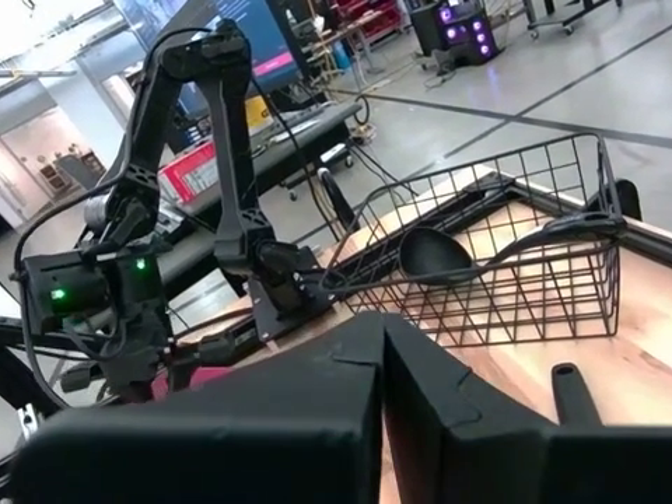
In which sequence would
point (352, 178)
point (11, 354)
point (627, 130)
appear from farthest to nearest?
point (352, 178) > point (627, 130) > point (11, 354)

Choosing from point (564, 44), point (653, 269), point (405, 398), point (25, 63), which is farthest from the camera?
point (25, 63)

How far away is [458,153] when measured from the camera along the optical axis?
3.094m

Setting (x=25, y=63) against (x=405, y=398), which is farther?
(x=25, y=63)

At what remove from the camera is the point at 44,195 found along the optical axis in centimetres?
495.0

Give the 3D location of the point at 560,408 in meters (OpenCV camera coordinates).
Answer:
(0.181, 0.126, 0.366)

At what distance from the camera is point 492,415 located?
0.060 m

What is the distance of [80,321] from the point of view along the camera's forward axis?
47.5 centimetres

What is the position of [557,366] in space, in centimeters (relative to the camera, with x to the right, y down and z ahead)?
(19.6, 10.1, 40.1)

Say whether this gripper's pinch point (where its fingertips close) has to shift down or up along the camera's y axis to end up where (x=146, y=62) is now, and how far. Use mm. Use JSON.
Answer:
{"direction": "up", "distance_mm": 239}

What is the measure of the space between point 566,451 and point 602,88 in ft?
11.613

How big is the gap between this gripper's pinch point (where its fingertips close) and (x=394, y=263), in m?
0.573

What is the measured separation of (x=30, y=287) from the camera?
0.439 metres

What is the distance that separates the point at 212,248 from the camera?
92.9 cm

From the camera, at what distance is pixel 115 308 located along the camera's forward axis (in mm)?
478

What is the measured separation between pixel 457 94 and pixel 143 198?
4092 millimetres

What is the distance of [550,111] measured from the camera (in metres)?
3.017

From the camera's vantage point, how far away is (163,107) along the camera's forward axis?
20.67 inches

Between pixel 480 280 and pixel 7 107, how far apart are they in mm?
5490

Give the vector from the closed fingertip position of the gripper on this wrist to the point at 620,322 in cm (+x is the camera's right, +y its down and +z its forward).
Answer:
(25.8, 4.8, 31.8)

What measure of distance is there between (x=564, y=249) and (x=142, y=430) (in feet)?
1.917

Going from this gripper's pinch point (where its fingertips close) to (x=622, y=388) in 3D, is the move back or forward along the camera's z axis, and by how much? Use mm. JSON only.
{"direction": "forward", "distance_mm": 266}

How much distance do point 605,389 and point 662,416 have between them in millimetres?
44

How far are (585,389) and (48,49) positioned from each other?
5542mm

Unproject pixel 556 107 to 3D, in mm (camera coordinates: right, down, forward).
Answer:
(1472, -968, 3035)

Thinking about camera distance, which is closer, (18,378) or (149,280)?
(149,280)
